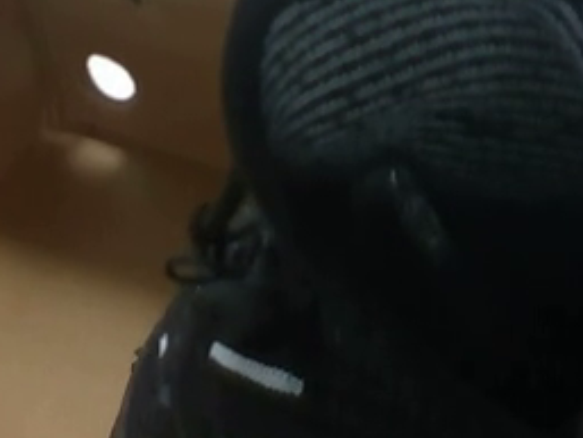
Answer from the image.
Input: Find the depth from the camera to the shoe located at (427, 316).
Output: 150 millimeters
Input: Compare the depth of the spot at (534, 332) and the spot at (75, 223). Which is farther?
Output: the spot at (75, 223)
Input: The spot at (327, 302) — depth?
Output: 155 millimeters
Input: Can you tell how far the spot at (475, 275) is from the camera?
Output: 149 millimeters
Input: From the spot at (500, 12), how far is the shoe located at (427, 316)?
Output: 33 millimeters
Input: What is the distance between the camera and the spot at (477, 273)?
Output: 149 millimeters
